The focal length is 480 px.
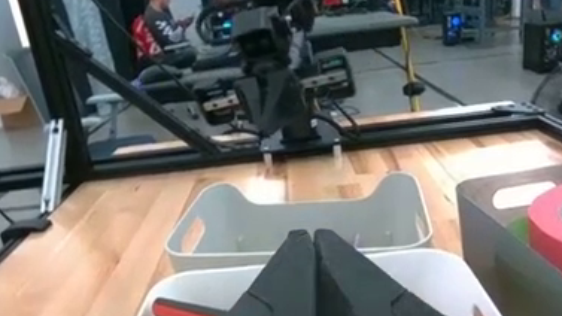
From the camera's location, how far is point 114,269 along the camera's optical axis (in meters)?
0.498

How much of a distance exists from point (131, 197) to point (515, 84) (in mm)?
4013

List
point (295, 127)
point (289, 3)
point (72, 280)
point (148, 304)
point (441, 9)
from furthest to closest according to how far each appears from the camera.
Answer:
point (441, 9), point (295, 127), point (289, 3), point (72, 280), point (148, 304)

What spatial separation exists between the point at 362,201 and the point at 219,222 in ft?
0.444

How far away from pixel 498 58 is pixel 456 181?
5068 mm

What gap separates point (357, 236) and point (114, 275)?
0.812 ft

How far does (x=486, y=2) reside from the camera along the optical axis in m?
5.356

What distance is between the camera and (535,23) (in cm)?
445.8

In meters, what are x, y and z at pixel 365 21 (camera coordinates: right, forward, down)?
(0.223, 1.284, -0.358)

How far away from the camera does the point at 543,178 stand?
39.6cm

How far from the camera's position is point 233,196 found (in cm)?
46.1

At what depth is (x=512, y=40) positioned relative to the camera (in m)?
5.593

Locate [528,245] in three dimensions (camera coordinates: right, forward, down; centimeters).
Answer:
(17.1, 33.6, 6.1)

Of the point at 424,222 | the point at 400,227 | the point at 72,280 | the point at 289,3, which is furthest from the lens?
the point at 289,3

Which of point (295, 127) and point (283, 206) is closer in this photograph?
point (283, 206)

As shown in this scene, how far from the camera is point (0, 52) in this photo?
4651 mm

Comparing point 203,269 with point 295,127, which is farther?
point 295,127

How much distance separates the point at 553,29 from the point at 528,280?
4793mm

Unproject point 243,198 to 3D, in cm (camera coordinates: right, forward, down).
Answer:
(-3.6, 46.2, 4.0)

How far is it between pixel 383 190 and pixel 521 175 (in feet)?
0.373

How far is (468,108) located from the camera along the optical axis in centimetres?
83.6

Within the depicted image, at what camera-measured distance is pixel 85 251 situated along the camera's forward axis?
544 mm

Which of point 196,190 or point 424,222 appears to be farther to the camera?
point 196,190
